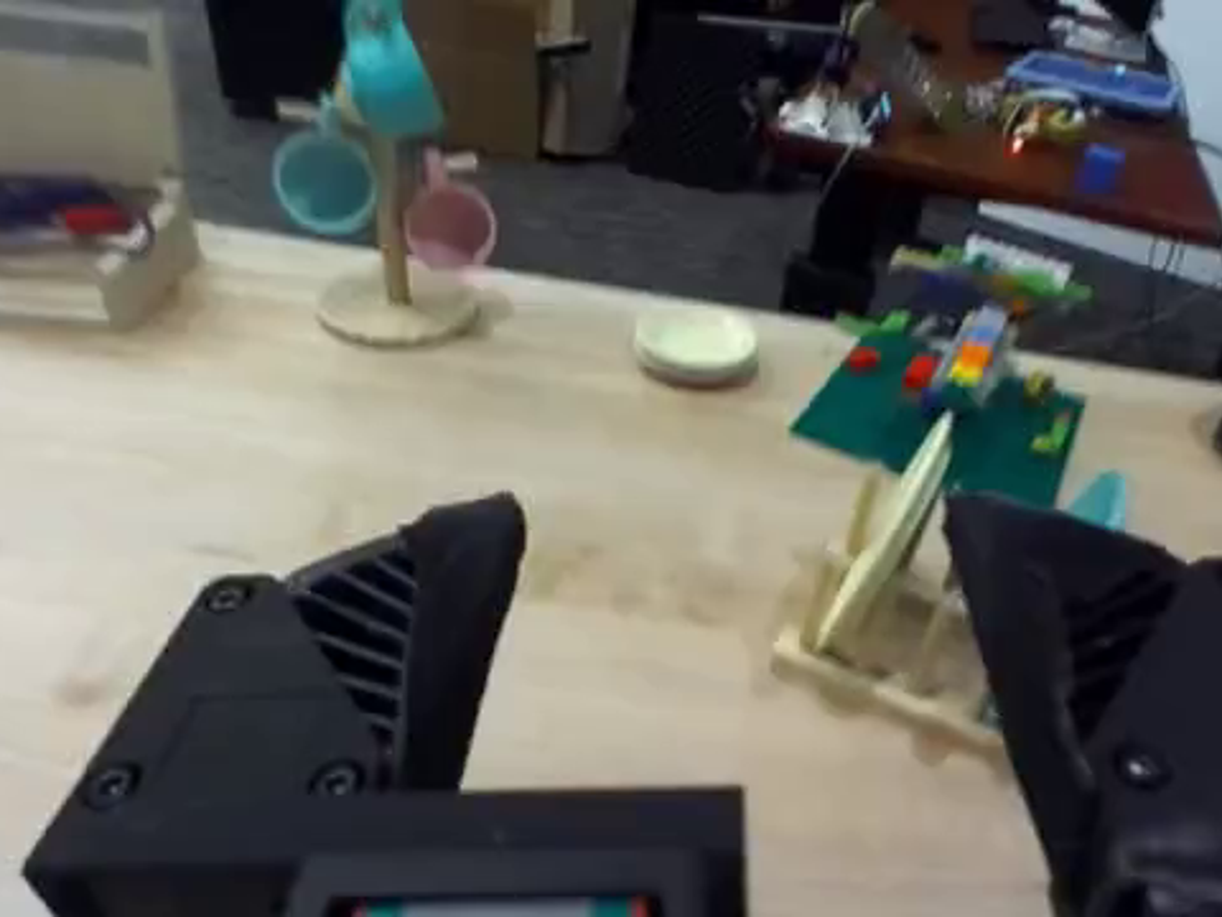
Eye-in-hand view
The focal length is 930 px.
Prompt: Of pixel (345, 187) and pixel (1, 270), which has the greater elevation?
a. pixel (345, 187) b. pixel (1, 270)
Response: a

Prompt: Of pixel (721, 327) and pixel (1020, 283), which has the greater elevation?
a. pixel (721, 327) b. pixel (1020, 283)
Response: b

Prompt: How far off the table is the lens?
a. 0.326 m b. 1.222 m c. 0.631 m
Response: a

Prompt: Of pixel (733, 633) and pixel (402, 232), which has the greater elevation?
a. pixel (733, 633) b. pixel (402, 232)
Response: b

